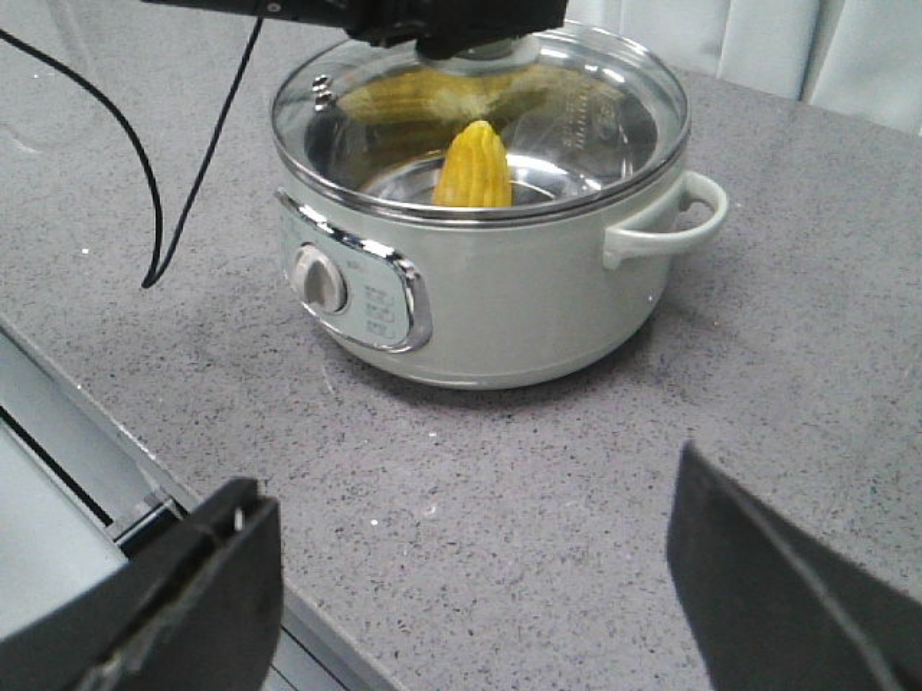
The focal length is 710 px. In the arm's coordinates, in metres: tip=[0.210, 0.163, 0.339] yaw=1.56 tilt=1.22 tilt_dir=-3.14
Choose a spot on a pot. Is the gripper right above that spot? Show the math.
Pot: pixel (447, 295)
Going straight down, the gripper lands: below the image
Gap right in the image ≈ -0.014 m
Gap up in the image ≈ 0.212 m
Image right, in the arm's axes = (cos(yaw), sin(yaw)) = (cos(1.56), sin(1.56)) = (0.011, 1.000)
Image up, in the arm's axes = (-sin(yaw), cos(yaw)) = (-1.000, 0.011)
Move = gap right · image right + gap up · image up = -0.014 · (0.011, 1.000) + 0.212 · (-1.000, 0.011) = (-0.212, -0.012) m
Target = tip + move = (0.210, 0.163) + (-0.212, -0.012) = (-0.002, 0.151) m
Length of the move = √((-0.212)² + (-0.012)²) = 0.212 m
Lined up (within 0.02 m)? 0.212 ≥ 0.02, so no
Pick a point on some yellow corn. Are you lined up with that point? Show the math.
Yellow corn: pixel (476, 172)
Going straight down, the gripper lands: below the image
Gap right in the image ≈ 0.002 m
Gap up in the image ≈ 0.326 m
Image right, in the arm's axes = (cos(yaw), sin(yaw)) = (cos(1.56), sin(1.56)) = (0.011, 1.000)
Image up, in the arm's axes = (-sin(yaw), cos(yaw)) = (-1.000, 0.011)
Move = gap right · image right + gap up · image up = 0.002 · (0.011, 1.000) + 0.326 · (-1.000, 0.011) = (-0.326, 0.006) m
Target = tip + move = (0.210, 0.163) + (-0.326, 0.006) = (-0.116, 0.169) m
Length of the move = √((-0.326)² + 0.006²) = 0.326 m
Lined up (within 0.02 m)? 0.326 ≥ 0.02, so no
